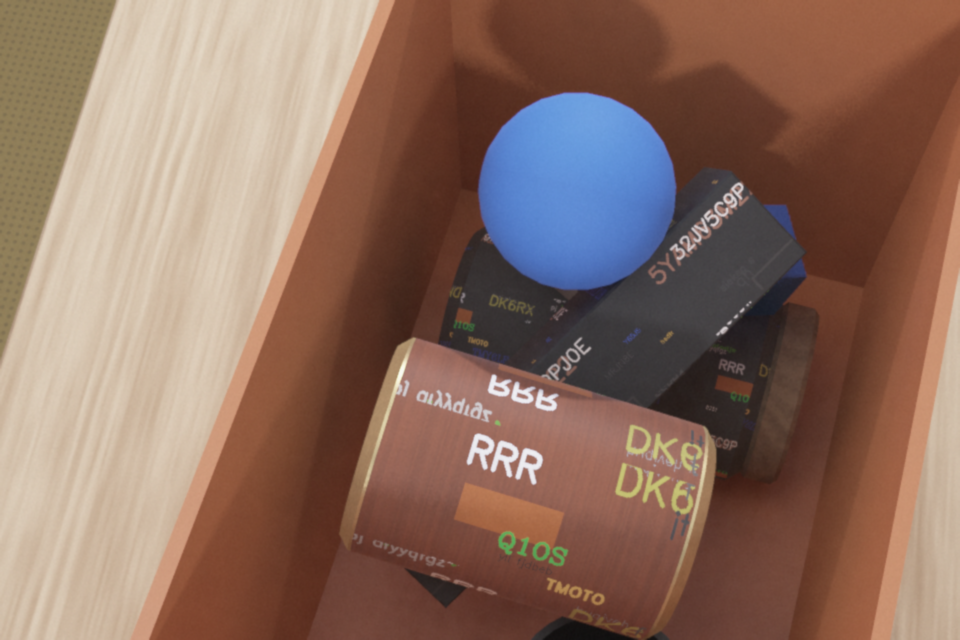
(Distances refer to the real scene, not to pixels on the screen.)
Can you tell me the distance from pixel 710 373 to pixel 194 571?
238mm

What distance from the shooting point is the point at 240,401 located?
467 millimetres

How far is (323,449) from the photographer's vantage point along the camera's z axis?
595mm

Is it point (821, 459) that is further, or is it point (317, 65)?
point (317, 65)

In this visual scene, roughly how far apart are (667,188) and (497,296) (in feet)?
0.411

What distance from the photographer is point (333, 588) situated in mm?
665

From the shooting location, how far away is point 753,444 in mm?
627

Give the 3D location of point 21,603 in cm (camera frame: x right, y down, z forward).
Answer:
(-19.3, 11.9, 66.8)

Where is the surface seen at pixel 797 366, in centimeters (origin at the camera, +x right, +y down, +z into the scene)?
(12.4, 1.8, 62.0)

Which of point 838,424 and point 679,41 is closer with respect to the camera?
point 679,41

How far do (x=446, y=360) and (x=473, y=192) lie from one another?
240 millimetres

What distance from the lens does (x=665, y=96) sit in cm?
63.0

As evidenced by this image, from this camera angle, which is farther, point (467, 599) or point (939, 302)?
point (467, 599)

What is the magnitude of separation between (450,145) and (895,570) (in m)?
0.315

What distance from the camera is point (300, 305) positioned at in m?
0.507

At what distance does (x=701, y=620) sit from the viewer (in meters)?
0.656

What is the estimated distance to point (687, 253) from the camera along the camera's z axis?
550mm

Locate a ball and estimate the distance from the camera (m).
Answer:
[577, 191], 0.508 m
